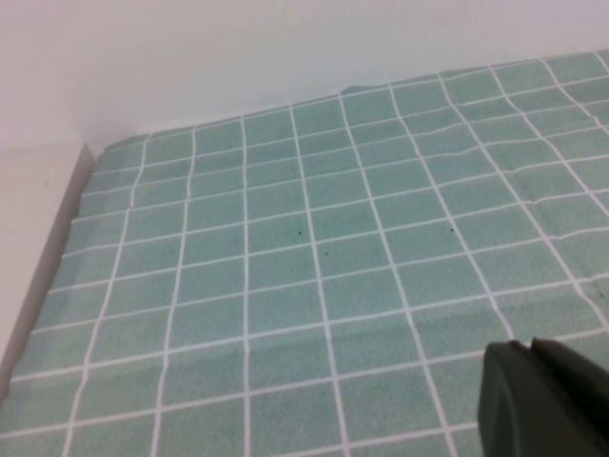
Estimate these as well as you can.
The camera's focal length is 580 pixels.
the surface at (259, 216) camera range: 46 cm
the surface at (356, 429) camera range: 29 cm
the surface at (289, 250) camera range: 41 cm
